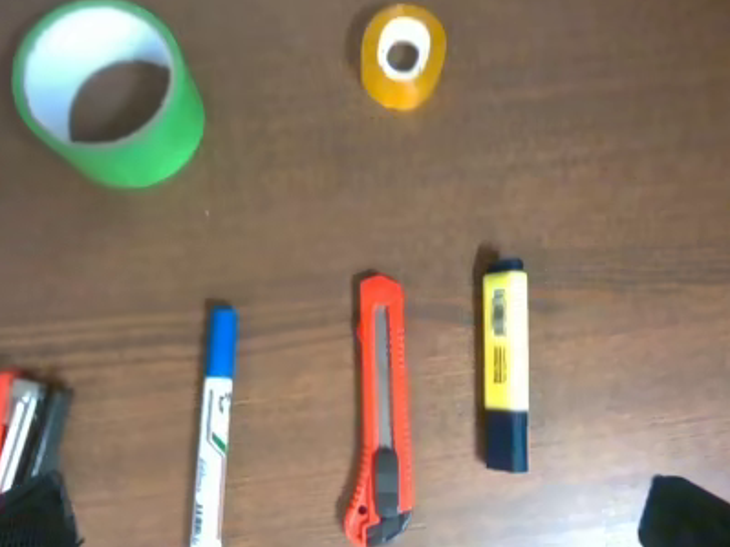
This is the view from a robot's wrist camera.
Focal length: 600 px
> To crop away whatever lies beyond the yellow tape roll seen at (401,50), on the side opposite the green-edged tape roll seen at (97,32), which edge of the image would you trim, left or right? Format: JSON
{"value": "right"}
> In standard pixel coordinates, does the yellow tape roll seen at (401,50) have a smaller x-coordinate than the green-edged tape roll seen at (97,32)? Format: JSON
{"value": "no"}
